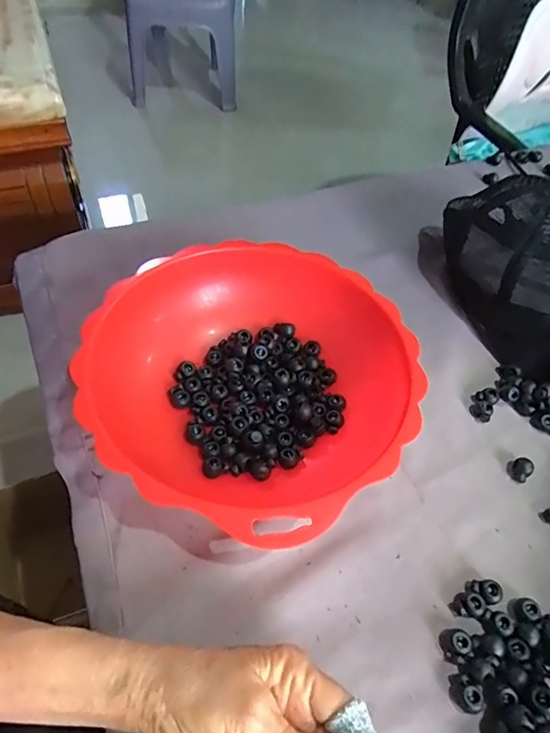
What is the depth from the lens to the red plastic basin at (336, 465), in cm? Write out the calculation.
Edge pixels: (73, 381), (428, 381)
Real size across the line of sight ~ 27.7 cm
Size in the image = 428 - 73 = 355 px
Focal length ~ 490 px
Depth = focal length * real size / size in the image = 490 * 27.7 / 355 = 38.2 cm
